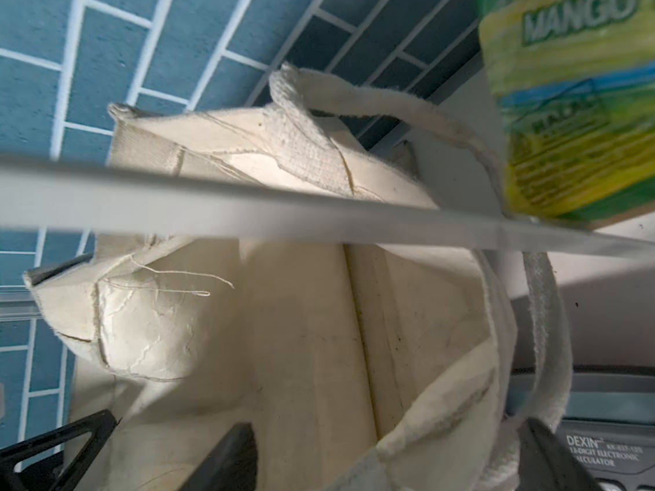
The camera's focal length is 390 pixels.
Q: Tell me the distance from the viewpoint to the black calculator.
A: That's 19.0 centimeters.
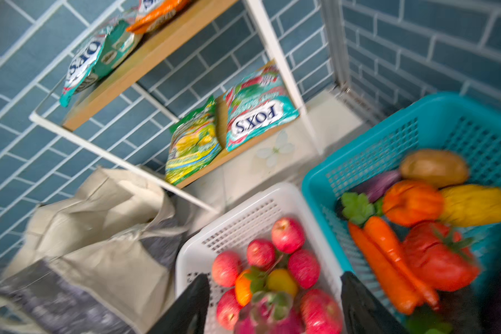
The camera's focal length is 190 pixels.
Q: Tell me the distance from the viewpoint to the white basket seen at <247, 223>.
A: That's 36.9 centimeters.
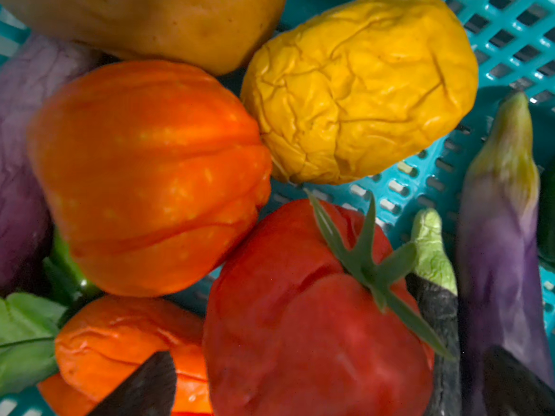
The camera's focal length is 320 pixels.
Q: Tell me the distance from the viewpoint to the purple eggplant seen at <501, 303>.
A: That's 11.8 centimeters.
